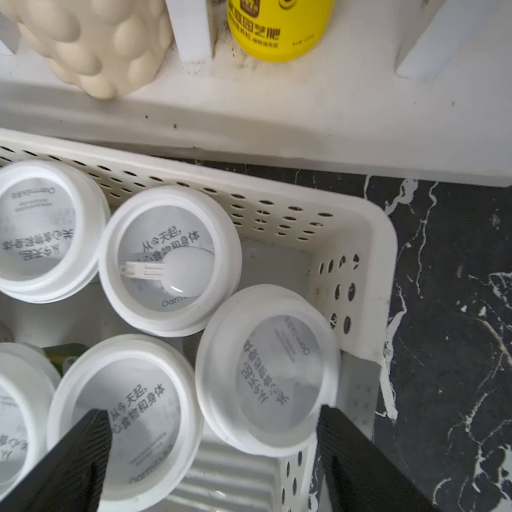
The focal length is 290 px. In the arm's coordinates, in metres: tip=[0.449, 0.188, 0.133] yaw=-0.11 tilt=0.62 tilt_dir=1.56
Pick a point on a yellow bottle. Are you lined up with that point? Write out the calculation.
Yellow bottle: at (277, 31)
Spot straight below the gripper: (221, 396)
Offset right in the picture: about 0.033 m
Offset up in the picture: about 0.192 m
Picture right, in the arm's axes = (cos(yaw), sin(yaw)) = (cos(-0.11), sin(-0.11)) = (0.994, -0.110)
Picture up, in the arm's axes = (-sin(yaw), cos(yaw)) = (0.110, 0.994)
Move = offset right * picture right + offset up * picture up = 0.033 * (0.994, -0.110) + 0.192 * (0.110, 0.994) = (0.054, 0.187) m
Goal = tip + move = (0.449, 0.188) + (0.054, 0.187) = (0.503, 0.375) m
Distance to move = sqrt(0.054^2 + 0.187^2) = 0.195 m
Lined up (within 0.02 m)? 0.195 >= 0.02, so no
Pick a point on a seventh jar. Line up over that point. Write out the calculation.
Seventh jar: at (266, 375)
Spot straight below the gripper: (221, 396)
Offset right in the picture: about 0.020 m
Offset up in the picture: about 0.007 m
Picture right, in the arm's axes = (cos(yaw), sin(yaw)) = (cos(-0.11), sin(-0.11)) = (0.994, -0.110)
Picture up, in the arm's axes = (-sin(yaw), cos(yaw)) = (0.110, 0.994)
Move = offset right * picture right + offset up * picture up = 0.020 * (0.994, -0.110) + 0.007 * (0.110, 0.994) = (0.021, 0.005) m
Goal = tip + move = (0.449, 0.188) + (0.021, 0.005) = (0.470, 0.193) m
Distance to move = sqrt(0.021^2 + 0.005^2) = 0.022 m
Lined up to begin with (within 0.02 m)? 0.022 >= 0.02, so no
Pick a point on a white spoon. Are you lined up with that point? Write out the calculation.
White spoon: at (173, 270)
Spot straight below the gripper: (221, 396)
Offset right in the picture: about -0.025 m
Offset up in the picture: about 0.052 m
Picture right, in the arm's axes = (cos(yaw), sin(yaw)) = (cos(-0.11), sin(-0.11)) = (0.994, -0.110)
Picture up, in the arm's axes = (-sin(yaw), cos(yaw)) = (0.110, 0.994)
Move = offset right * picture right + offset up * picture up = -0.025 * (0.994, -0.110) + 0.052 * (0.110, 0.994) = (-0.019, 0.054) m
Goal = tip + move = (0.449, 0.188) + (-0.019, 0.054) = (0.430, 0.242) m
Distance to move = sqrt((-0.019)^2 + 0.054^2) = 0.057 m
Lined up (within 0.02 m)? 0.057 >= 0.02, so no
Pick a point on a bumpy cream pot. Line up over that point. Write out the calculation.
Bumpy cream pot: at (100, 49)
Spot straight below the gripper: (221, 396)
Offset right in the picture: about -0.075 m
Offset up in the picture: about 0.179 m
Picture right, in the arm's axes = (cos(yaw), sin(yaw)) = (cos(-0.11), sin(-0.11)) = (0.994, -0.110)
Picture up, in the arm's axes = (-sin(yaw), cos(yaw)) = (0.110, 0.994)
Move = offset right * picture right + offset up * picture up = -0.075 * (0.994, -0.110) + 0.179 * (0.110, 0.994) = (-0.055, 0.186) m
Goal = tip + move = (0.449, 0.188) + (-0.055, 0.186) = (0.394, 0.374) m
Distance to move = sqrt((-0.055)^2 + 0.186^2) = 0.194 m
Lined up to begin with (within 0.02 m)? 0.194 >= 0.02, so no
